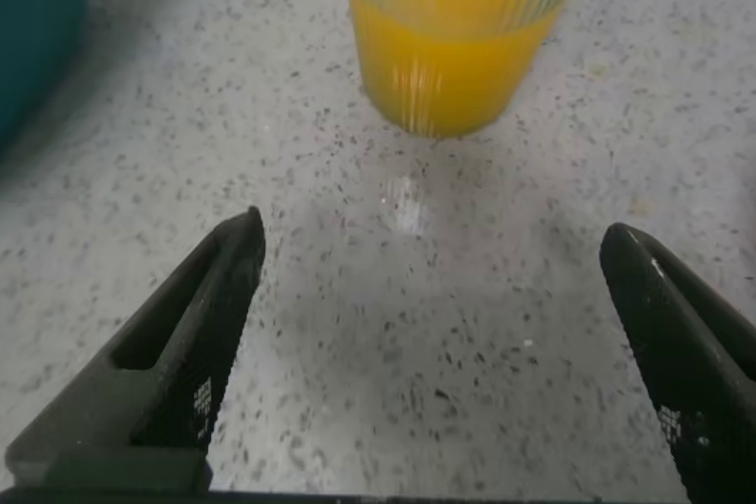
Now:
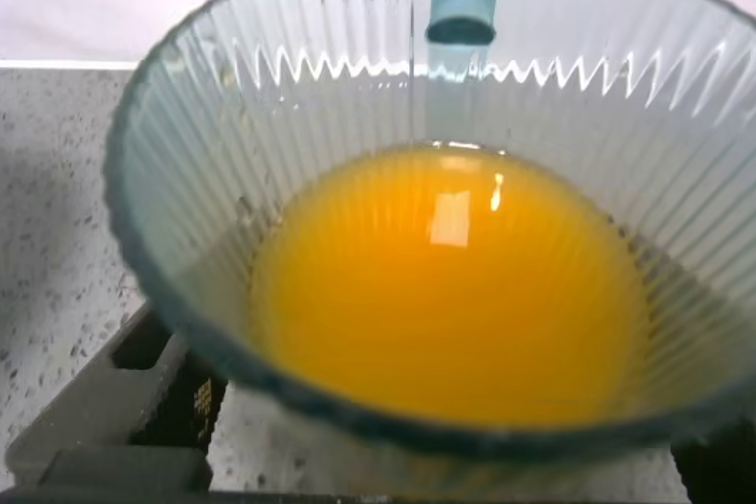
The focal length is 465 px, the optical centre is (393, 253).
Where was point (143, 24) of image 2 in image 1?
out of view
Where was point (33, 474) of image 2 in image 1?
on the gripper
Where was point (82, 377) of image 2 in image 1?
on the gripper
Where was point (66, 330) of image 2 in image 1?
[189, 12]
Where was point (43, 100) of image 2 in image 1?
out of view
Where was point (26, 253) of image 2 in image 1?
out of view
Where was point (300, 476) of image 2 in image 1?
[351, 109]
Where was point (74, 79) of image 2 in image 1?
out of view
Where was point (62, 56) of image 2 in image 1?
out of view
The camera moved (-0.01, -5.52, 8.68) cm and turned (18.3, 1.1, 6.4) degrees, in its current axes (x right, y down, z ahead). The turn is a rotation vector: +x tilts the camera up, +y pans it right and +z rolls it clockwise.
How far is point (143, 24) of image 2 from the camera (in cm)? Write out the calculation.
In image 1: out of view, so can't triangulate
Depth ≈ 22.7 cm
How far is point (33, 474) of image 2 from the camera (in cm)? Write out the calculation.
In image 1: it moves with the camera, so can't triangulate
Depth ≈ 6.1 cm
